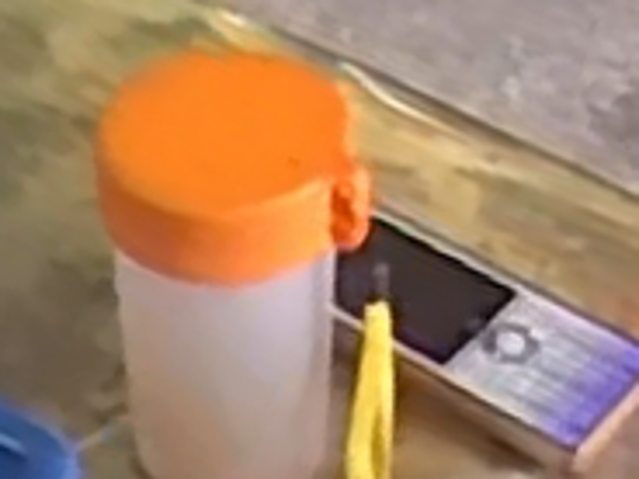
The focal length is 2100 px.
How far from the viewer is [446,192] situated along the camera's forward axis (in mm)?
747

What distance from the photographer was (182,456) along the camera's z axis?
2.097 ft

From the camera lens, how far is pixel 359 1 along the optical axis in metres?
1.798

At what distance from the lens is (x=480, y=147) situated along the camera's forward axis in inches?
29.54

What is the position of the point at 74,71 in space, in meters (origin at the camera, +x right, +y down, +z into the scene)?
(-0.092, -0.064, 0.802)

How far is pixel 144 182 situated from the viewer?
0.557 metres

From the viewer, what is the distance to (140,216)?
560 millimetres

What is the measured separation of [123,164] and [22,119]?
23.2cm

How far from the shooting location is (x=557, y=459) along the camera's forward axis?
0.649 metres

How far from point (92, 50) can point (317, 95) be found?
23.9 centimetres

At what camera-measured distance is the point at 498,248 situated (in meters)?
0.735

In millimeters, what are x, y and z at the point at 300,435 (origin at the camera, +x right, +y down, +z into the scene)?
(-6, 60, 648)

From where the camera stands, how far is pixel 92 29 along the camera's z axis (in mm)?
819

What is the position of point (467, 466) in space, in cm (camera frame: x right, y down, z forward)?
(4.6, 7.1, 65.4)
